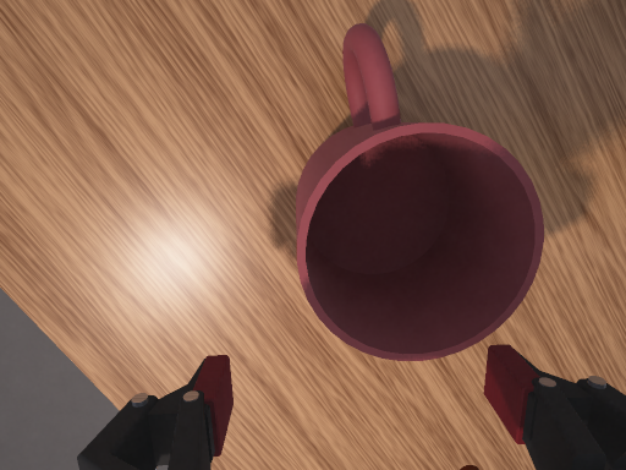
**Question:** How far from the camera would you say point x=150, y=42 is? Give it in cm. Format: JSON
**Answer:** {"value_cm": 19.3}

**Question:** What's the depth of the mug at x=411, y=224 in this frame? Give it in cm. Format: JSON
**Answer:** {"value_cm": 21.8}

**Question:** How long would a straight line from point x=82, y=382 to the mug at x=411, y=224 be? Give it in cm. Format: JSON
**Answer:** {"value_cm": 119.8}

**Question:** Is it the case that point x=452, y=411 lies farther from the camera than point x=82, y=382? Format: JSON
**Answer:** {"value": false}

**Question:** Distance of point x=92, y=364 from camera < 40 centimetres? Format: JSON
**Answer:** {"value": true}

**Question:** Depth estimate for point x=434, y=159, please. Give it in cm. Format: JSON
**Answer:** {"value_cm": 20.9}

**Question:** distance from camera to point x=80, y=427? Give it in cm. Format: JSON
**Answer:** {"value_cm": 115.5}

**Question:** From where this photo was taken, how far away is point x=73, y=414? Give it in cm. Format: JSON
**Answer:** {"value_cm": 114.3}

